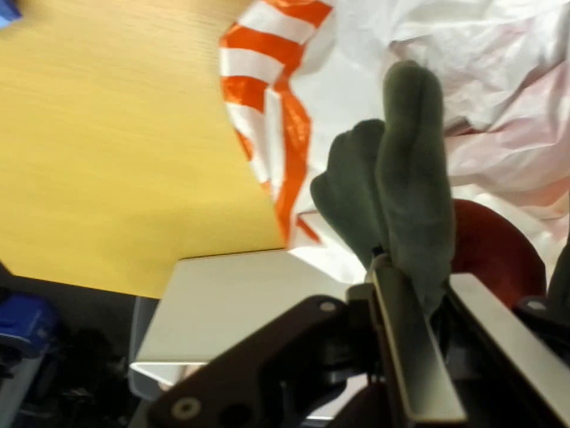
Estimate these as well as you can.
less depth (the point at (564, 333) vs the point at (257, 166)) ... point at (564, 333)
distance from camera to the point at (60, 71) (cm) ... 40.4
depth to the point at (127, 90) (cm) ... 40.9
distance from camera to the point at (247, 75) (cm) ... 31.3
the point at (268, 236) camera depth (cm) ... 58.4
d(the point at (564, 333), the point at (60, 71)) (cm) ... 43.1
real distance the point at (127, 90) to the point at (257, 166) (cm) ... 14.3
